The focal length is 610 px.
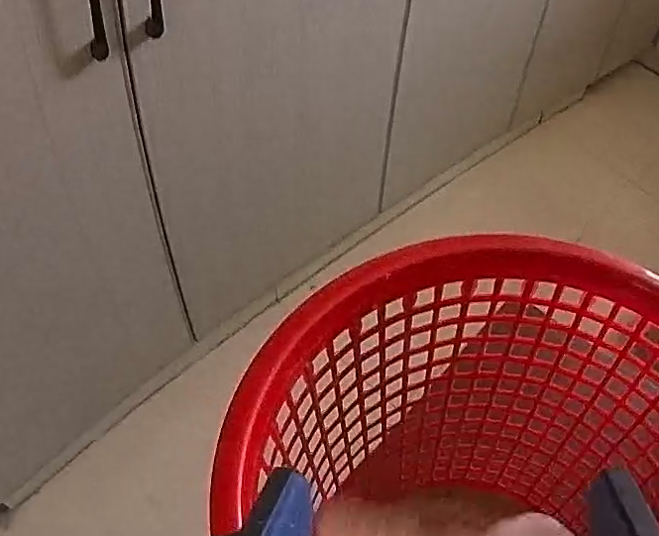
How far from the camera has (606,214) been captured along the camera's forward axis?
115.7 centimetres

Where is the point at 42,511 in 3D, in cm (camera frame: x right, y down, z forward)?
(-43.7, 33.6, 77.2)

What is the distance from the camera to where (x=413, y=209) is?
3.745ft

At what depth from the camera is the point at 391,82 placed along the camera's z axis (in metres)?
0.843

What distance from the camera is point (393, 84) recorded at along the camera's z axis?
851mm

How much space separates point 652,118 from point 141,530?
147.3 centimetres

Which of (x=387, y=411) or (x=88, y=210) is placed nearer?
(x=387, y=411)

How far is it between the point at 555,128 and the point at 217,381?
37.36 inches

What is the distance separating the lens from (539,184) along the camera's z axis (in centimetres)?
120.0

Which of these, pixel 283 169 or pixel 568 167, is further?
pixel 568 167

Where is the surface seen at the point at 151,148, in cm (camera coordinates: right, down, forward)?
(-19.0, -12.6, 61.7)

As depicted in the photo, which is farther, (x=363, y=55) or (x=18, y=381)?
(x=363, y=55)

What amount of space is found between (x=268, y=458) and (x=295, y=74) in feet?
1.924

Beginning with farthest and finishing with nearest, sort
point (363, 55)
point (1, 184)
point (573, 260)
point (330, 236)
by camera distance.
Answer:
point (330, 236) → point (363, 55) → point (1, 184) → point (573, 260)

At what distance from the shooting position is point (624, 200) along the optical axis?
1.188 m

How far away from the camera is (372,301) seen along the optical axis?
0.221 meters

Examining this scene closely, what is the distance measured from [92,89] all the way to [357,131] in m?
0.434

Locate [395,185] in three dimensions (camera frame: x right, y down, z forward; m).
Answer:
(0.112, -0.143, 1.046)

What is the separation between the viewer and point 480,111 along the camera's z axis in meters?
1.087

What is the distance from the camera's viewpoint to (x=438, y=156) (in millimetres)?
1083

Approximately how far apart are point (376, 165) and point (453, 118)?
0.609ft

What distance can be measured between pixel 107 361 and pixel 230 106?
0.362 m

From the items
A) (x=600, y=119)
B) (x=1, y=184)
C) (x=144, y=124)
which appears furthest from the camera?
(x=600, y=119)
